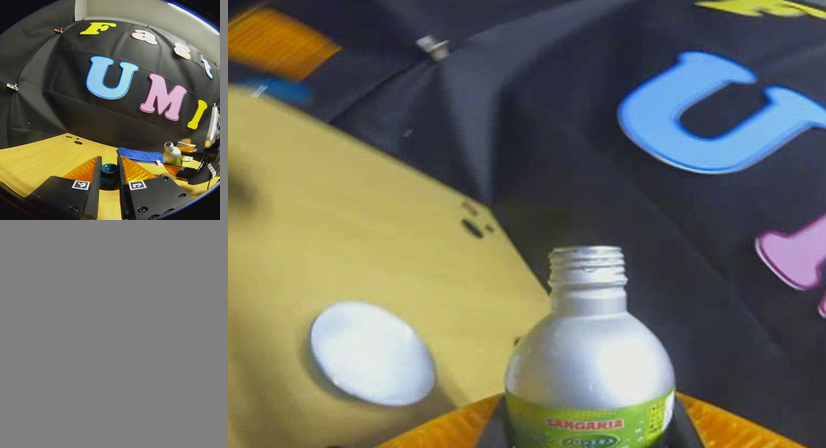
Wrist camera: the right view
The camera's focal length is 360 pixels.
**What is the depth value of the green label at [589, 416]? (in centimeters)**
~8.7 cm.

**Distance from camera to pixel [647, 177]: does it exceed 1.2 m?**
No.

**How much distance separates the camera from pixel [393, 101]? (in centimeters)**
~59.0 cm.

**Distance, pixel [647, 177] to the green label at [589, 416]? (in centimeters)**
~54.1 cm.

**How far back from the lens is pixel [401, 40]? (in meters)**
~0.528 m.

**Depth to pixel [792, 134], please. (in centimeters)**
~46.5 cm.

